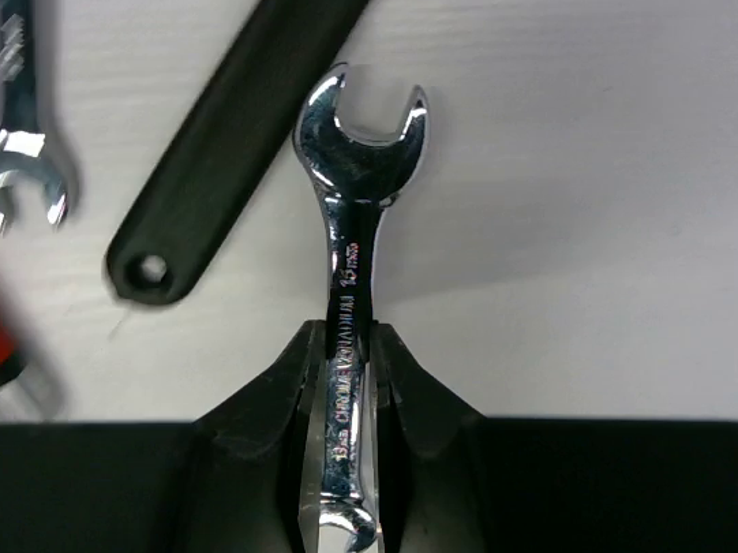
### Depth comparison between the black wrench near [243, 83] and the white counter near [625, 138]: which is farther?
The white counter.

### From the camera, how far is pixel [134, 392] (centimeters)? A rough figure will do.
Somewhere near 16 centimeters.

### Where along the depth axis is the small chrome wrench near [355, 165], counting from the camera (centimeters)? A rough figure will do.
That's 12 centimeters.

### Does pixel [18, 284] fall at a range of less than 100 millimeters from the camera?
no

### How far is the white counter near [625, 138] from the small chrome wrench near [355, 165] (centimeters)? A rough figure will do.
About 7 centimeters apart.

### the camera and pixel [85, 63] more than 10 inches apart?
no

